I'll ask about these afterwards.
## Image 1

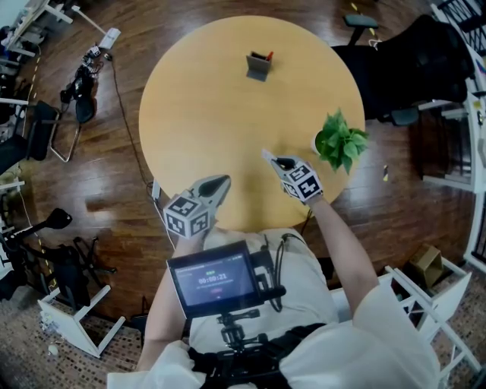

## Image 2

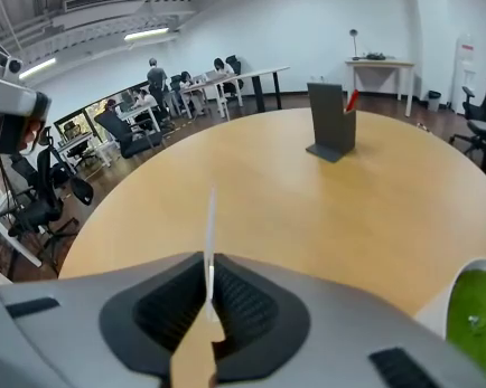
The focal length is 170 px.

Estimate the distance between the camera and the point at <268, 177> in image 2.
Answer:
Around 36.3 cm.
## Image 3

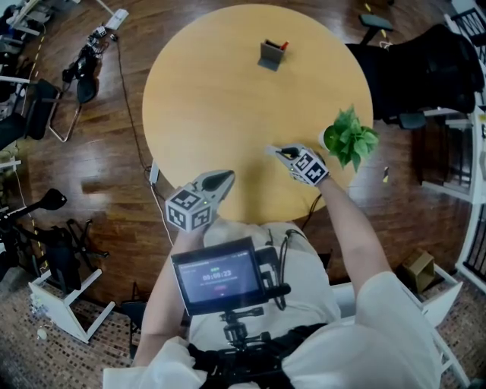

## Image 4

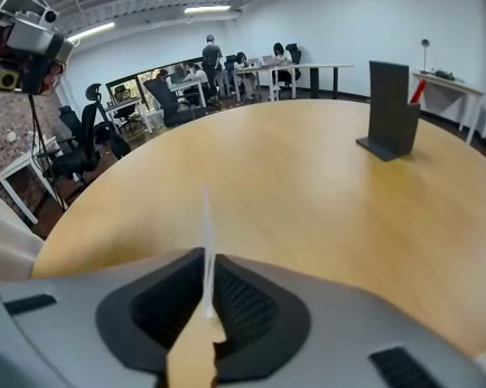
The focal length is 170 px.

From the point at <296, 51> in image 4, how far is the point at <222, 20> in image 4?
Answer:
Around 304.2 cm.
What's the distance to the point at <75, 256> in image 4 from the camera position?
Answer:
Around 17.4 cm.
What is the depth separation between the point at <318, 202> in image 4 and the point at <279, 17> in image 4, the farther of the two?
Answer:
Around 251.9 cm.
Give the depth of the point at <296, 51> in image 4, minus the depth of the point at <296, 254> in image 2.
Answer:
276.2 cm.
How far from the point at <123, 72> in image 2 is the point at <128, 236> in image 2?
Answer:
Around 570.5 cm.
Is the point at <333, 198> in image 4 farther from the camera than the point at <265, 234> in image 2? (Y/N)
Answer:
N.
